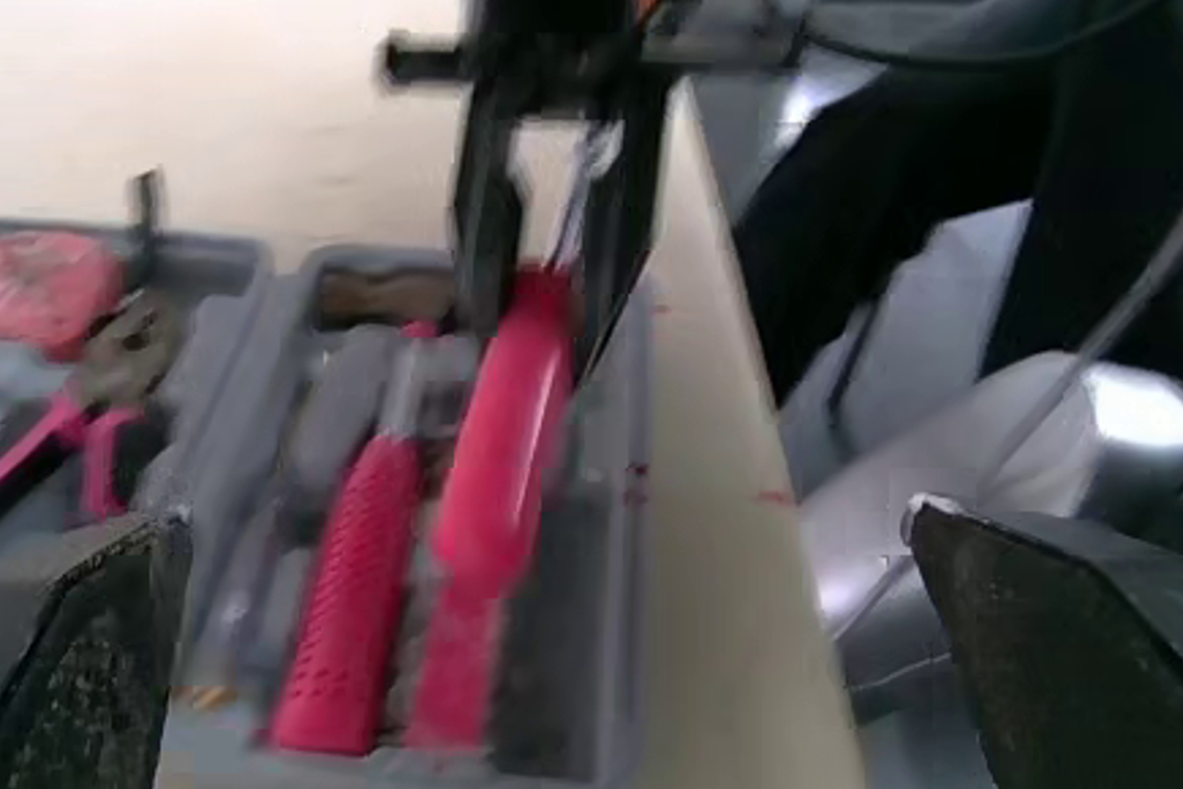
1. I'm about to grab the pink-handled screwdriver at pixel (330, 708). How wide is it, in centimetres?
2.0 centimetres
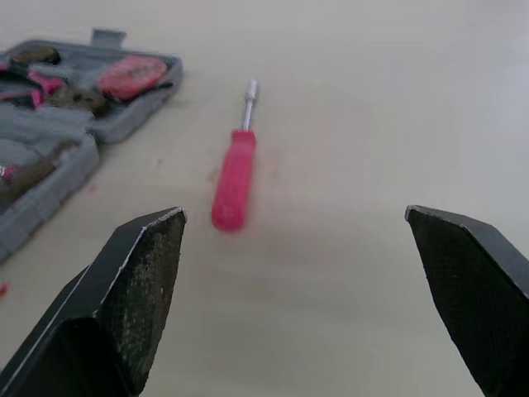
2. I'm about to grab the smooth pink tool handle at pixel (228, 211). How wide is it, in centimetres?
2.1 centimetres
